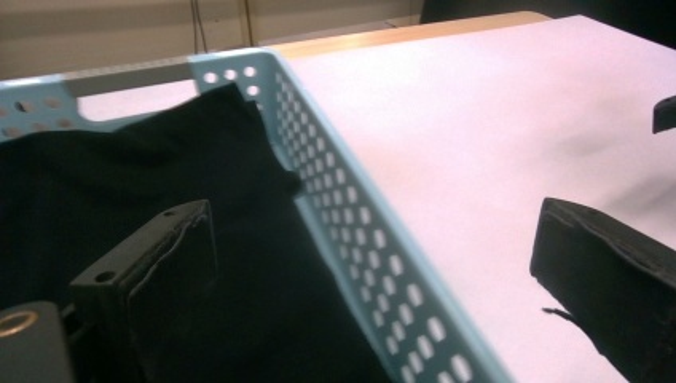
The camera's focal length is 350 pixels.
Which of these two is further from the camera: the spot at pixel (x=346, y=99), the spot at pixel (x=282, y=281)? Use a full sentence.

Of the spot at pixel (x=346, y=99) and the spot at pixel (x=282, y=281), the one farther from the camera is the spot at pixel (x=346, y=99).

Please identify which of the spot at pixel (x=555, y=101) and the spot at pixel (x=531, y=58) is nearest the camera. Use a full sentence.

Between the spot at pixel (x=555, y=101) and the spot at pixel (x=531, y=58), the one closer to the camera is the spot at pixel (x=555, y=101).

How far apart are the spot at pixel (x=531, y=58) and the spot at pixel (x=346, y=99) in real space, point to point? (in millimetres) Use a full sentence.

The distance from the spot at pixel (x=531, y=58) to the spot at pixel (x=346, y=99) is 297 millimetres.

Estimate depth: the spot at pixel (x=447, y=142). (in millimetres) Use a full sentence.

In camera coordinates, the spot at pixel (x=447, y=142) has a depth of 335 millimetres.

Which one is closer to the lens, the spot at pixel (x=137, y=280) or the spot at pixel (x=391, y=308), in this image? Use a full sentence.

Of the spot at pixel (x=137, y=280) and the spot at pixel (x=391, y=308), nearest the camera position is the spot at pixel (x=137, y=280).

